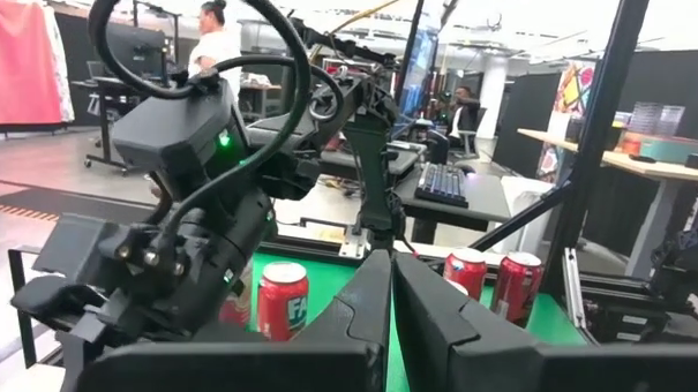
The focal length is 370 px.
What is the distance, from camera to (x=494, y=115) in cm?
509.3

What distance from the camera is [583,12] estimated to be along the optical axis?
14.621 ft

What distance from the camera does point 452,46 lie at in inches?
195.09

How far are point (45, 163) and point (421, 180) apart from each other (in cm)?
435.9

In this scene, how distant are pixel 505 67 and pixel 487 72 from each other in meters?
0.235

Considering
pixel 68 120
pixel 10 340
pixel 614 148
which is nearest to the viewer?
pixel 10 340

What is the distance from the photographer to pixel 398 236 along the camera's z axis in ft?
2.571

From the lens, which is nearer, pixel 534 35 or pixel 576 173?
pixel 576 173

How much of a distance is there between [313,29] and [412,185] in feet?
1.897

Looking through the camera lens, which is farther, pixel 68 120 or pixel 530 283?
pixel 68 120

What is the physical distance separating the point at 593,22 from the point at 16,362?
19.362ft

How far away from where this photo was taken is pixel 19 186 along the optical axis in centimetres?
323.2

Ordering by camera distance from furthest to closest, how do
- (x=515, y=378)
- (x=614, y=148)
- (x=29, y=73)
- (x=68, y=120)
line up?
(x=68, y=120) > (x=29, y=73) > (x=614, y=148) > (x=515, y=378)

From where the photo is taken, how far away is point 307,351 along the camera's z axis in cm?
3.4

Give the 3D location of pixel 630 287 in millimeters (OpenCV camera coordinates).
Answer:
(609, 199, 785)

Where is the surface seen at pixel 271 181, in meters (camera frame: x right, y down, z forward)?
(-0.061, -0.011, 0.299)

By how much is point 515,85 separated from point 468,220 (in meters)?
4.599

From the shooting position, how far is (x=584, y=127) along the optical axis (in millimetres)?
664

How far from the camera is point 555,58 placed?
4.749 metres

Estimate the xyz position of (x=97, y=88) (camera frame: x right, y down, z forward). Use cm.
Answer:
(-246.1, -105.5, 370.3)

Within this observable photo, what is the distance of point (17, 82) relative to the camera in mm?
4296

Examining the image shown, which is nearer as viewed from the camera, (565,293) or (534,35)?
(565,293)

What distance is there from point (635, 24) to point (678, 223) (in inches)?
87.15
